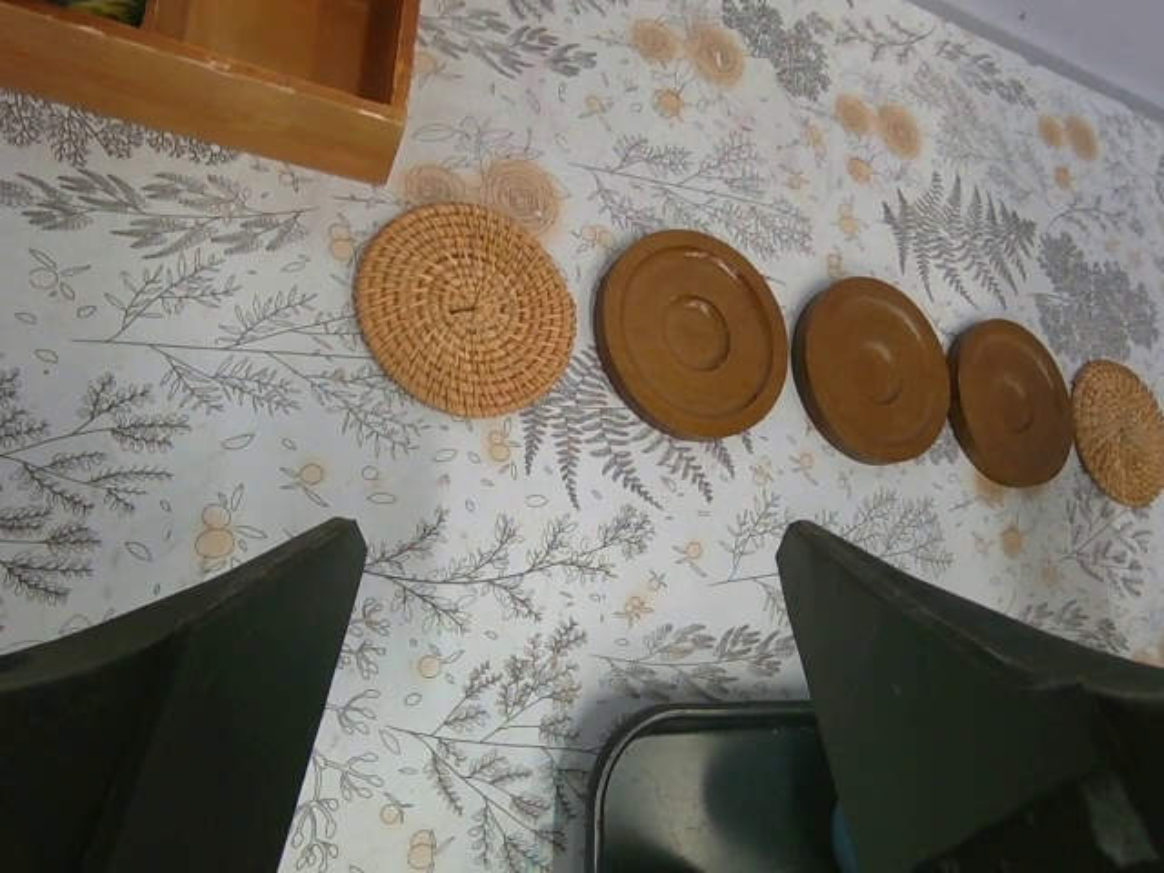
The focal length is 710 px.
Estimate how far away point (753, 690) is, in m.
0.341
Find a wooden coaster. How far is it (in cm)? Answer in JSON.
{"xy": [688, 322], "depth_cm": 36.0}
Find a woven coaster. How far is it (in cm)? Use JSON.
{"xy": [462, 301], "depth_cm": 31.1}
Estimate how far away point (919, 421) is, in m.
0.409
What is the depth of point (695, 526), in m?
0.345
